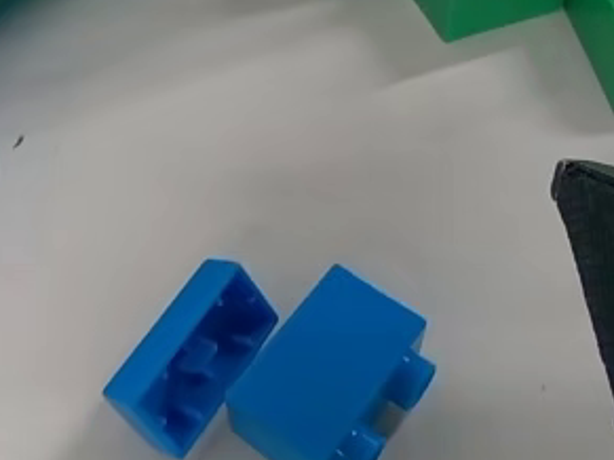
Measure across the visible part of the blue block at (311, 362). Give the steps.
Real size ≈ 2.1 cm
Edge pixels: (275, 334), (379, 414)
Size in pixels = √((379 - 275)² + (414 - 334)²) = 131 px
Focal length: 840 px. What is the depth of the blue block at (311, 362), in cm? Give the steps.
Distance = focal length × real size / size in pixels = 840 × 2.1 / 131 = 13.5 cm
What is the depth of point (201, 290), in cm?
14.6
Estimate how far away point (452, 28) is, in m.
0.20
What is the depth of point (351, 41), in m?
0.20
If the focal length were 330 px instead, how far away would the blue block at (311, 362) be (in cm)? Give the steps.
Distance = focal length × real size / size in pixels = 330 × 2.1 / 131 = 5.3 cm
